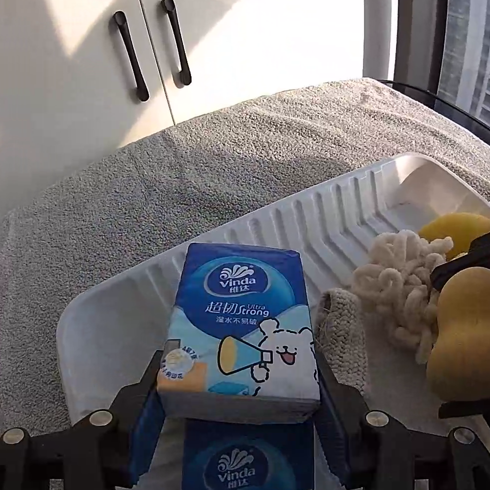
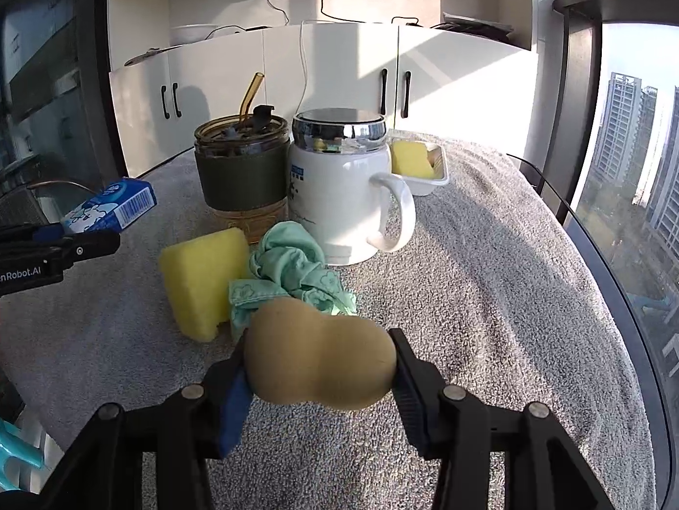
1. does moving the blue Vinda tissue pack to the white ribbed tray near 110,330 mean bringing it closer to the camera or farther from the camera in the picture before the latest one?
farther
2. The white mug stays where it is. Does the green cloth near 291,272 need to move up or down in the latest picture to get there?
up
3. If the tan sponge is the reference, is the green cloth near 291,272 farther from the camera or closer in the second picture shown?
farther
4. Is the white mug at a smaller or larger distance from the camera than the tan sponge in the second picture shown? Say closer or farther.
farther
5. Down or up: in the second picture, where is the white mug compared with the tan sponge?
up
